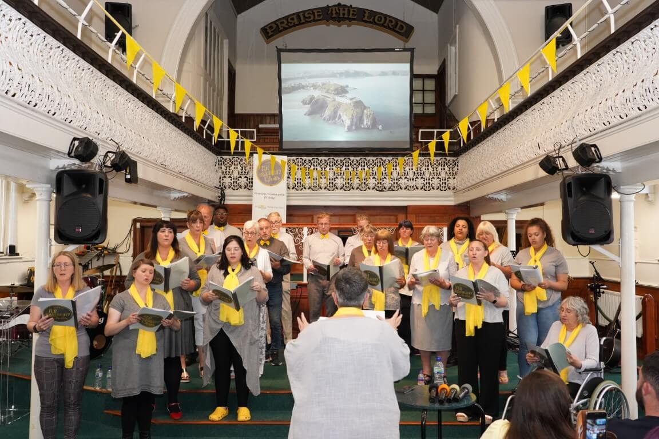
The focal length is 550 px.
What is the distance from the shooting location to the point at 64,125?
4.45 metres

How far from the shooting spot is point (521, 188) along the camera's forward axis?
24.8 ft

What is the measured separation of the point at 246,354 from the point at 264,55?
12.4m

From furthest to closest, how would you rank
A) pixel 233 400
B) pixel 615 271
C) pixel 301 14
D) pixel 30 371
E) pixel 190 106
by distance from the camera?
pixel 301 14
pixel 190 106
pixel 615 271
pixel 30 371
pixel 233 400

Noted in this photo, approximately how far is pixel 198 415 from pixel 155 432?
1.29 ft

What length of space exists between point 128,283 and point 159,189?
3.71 metres

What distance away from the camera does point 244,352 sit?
4621mm

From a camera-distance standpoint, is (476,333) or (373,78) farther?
(373,78)

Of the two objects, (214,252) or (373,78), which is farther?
(373,78)

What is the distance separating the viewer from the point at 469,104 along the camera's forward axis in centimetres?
1145

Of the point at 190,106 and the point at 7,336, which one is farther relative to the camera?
the point at 190,106

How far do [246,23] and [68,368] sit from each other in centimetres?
1340

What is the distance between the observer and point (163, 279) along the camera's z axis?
14.5 feet

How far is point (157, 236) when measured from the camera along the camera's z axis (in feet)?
15.2

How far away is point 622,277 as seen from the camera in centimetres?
493

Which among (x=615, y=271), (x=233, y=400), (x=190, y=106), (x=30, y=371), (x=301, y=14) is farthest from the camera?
(x=301, y=14)

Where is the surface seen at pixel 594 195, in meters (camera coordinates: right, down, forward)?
(2.21, -0.20, 4.61)

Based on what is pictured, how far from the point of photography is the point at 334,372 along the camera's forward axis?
227cm

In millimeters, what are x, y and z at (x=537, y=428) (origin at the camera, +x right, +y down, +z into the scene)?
(734, 740, 1947)

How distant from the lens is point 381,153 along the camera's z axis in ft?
36.6

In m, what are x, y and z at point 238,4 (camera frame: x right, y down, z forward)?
(-2.47, -5.83, 14.91)

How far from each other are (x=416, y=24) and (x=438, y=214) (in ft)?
22.7

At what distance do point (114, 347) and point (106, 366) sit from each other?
2.49 m
